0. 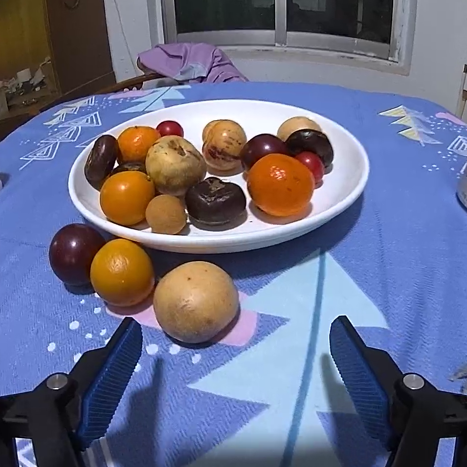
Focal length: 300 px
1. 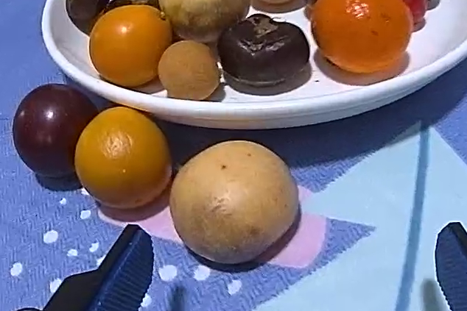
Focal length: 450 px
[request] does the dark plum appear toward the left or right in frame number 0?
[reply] left
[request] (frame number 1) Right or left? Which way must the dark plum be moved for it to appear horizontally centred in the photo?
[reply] right
